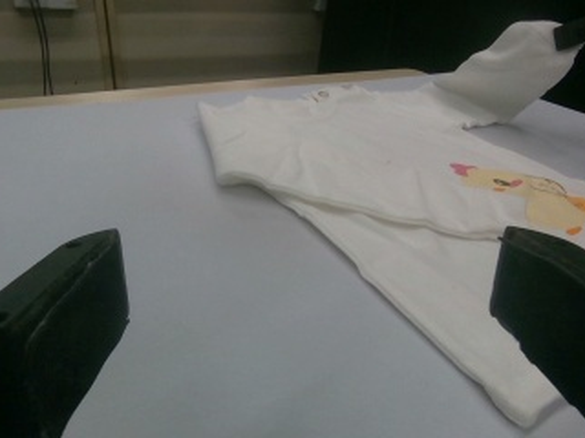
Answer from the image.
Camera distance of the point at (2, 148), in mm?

295

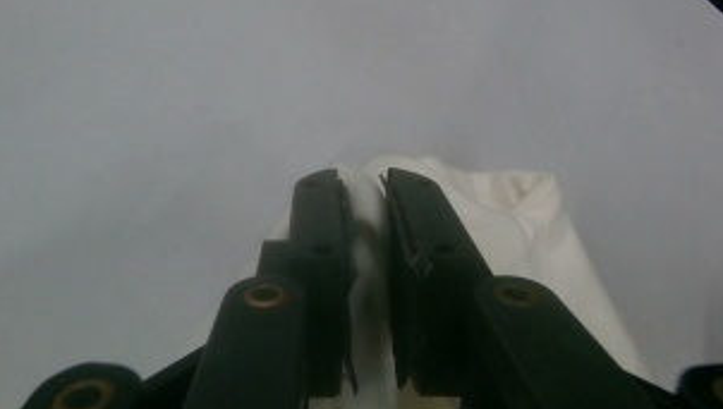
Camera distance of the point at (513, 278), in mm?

79

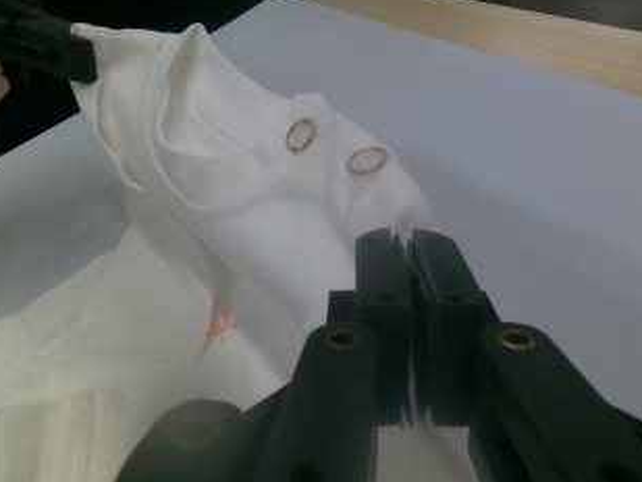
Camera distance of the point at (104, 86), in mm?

248

